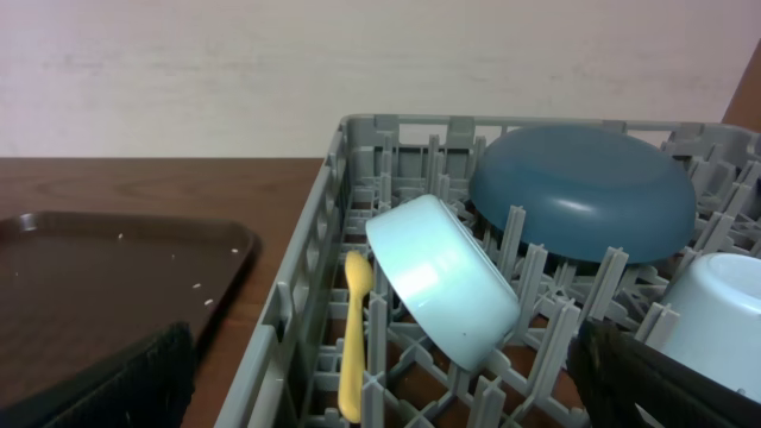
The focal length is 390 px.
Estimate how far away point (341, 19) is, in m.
0.515
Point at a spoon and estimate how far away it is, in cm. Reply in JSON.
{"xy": [358, 269], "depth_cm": 32.7}
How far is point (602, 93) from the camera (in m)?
0.565
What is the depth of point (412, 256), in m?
0.215
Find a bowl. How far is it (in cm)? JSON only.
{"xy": [456, 293], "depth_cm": 20.6}
